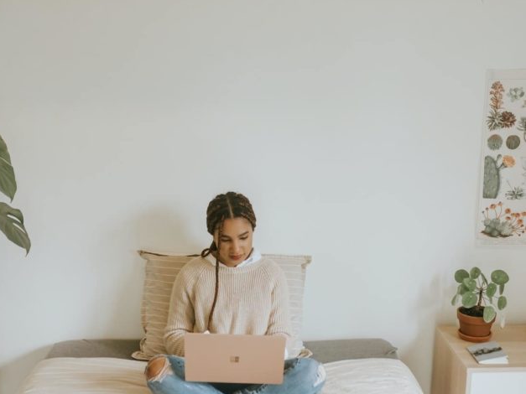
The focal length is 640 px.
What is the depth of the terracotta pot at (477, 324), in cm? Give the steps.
Opposite edges: (457, 318), (495, 318)
Physical span: about 13.2 cm
Span in the image = 495 - 457 = 38 px
Distance from the camera = focal length * physical span / span in the image = 640 * 13.2 / 38 = 222.3 cm
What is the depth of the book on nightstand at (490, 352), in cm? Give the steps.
Opposite edges: (470, 354), (506, 353)
Physical span: about 11.9 cm
Span in the image = sqrt((506 - 470)^2 + (354 - 353)^2) = 36 px
Distance from the camera = focal length * physical span / span in the image = 640 * 11.9 / 36 = 211.6 cm
